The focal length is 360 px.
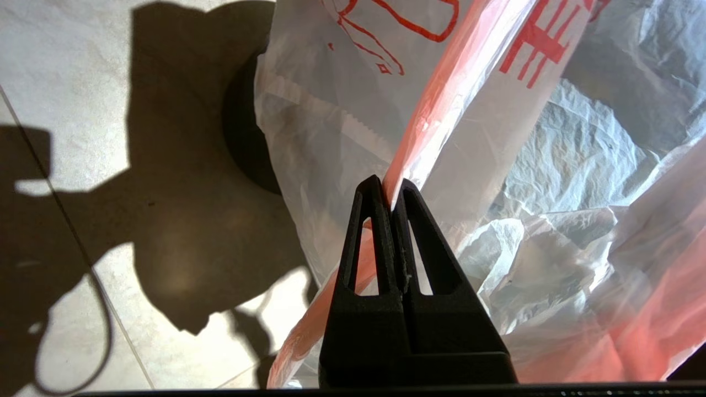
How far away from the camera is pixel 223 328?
462mm

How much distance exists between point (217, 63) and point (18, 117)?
20.2 centimetres

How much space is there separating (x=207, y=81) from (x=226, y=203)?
151mm

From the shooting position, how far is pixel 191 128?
1.412 feet

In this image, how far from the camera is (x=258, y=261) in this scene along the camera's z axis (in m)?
0.482

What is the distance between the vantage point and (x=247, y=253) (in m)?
0.473

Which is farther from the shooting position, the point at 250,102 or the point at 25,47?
the point at 250,102

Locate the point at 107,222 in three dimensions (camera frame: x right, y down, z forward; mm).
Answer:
(-267, 22, 391)

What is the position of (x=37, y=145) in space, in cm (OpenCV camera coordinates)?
(-31.3, -5.6, 35.7)

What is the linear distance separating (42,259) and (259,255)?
0.736 ft

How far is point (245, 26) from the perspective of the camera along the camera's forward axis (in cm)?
45.2

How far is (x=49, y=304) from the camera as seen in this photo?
368 millimetres

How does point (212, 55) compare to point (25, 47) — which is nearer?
point (25, 47)

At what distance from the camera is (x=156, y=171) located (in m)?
0.413

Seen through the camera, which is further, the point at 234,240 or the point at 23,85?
the point at 234,240

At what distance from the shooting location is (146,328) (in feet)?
1.363

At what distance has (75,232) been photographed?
37.7 centimetres

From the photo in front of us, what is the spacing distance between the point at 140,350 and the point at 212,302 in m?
0.091

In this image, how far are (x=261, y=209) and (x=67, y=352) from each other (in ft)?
0.832

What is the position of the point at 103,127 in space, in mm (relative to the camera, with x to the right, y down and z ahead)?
(-266, -81, 384)

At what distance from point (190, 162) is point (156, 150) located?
0.038m
